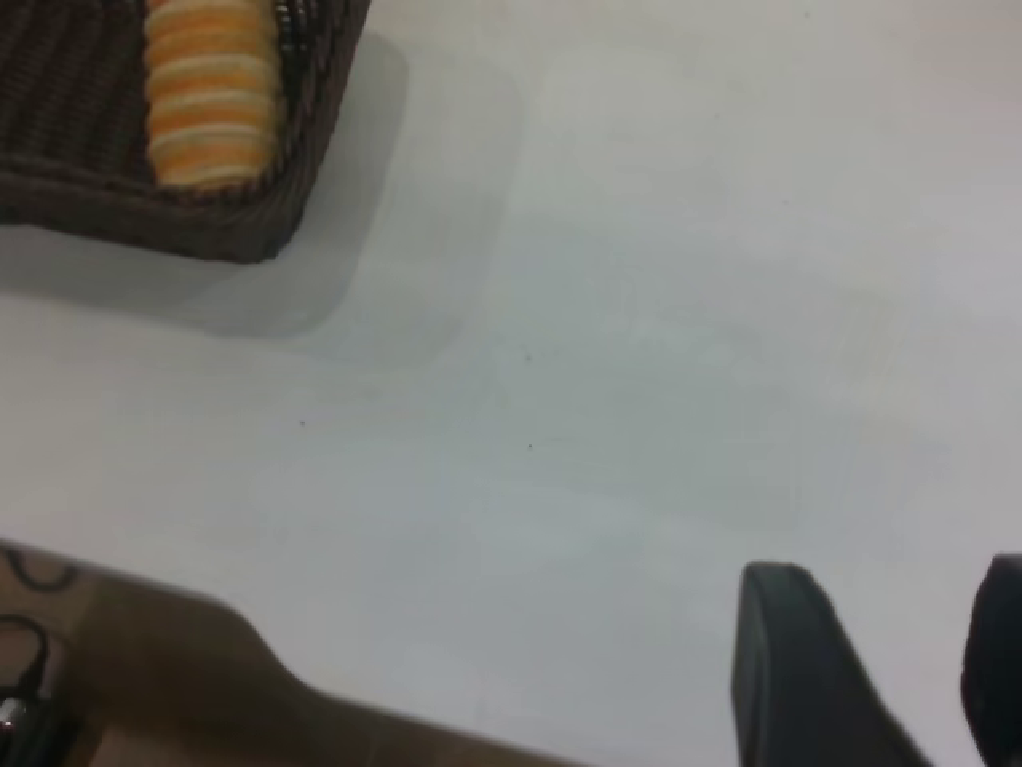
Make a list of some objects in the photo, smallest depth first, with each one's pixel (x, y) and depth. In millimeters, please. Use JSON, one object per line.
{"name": "bread loaf", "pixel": [214, 93], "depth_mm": 454}
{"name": "brown wicker basket", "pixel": [74, 136], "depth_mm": 499}

